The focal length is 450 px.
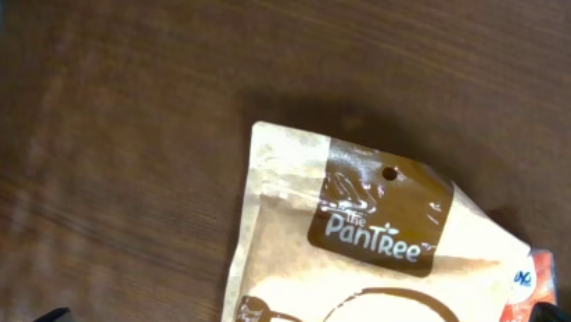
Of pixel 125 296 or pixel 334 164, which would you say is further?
pixel 125 296

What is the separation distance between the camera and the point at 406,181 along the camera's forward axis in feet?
0.77

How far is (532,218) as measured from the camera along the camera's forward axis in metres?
0.26

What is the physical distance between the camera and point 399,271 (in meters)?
0.24

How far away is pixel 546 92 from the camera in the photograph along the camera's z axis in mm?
265

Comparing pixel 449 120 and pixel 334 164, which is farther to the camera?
pixel 449 120

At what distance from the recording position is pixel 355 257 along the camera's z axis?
245 millimetres

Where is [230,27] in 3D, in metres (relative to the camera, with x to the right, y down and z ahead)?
(-0.033, -0.082, 0.281)

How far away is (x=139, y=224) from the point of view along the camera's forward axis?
10.95 inches

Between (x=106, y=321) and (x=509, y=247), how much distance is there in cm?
23.7

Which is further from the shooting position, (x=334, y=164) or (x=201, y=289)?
(x=201, y=289)

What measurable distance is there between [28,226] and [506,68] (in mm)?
309

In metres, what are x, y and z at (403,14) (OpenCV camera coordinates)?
(0.073, -0.089, 0.274)

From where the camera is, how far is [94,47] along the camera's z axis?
0.940 ft

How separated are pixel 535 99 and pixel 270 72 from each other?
0.16m

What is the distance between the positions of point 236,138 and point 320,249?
0.278 feet

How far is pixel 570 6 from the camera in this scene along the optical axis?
0.875ft

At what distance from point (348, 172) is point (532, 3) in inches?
6.18

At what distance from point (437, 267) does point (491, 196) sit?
0.200 feet

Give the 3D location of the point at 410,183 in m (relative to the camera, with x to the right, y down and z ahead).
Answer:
(0.066, 0.012, 0.235)

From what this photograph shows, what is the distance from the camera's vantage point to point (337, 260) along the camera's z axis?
0.25 m
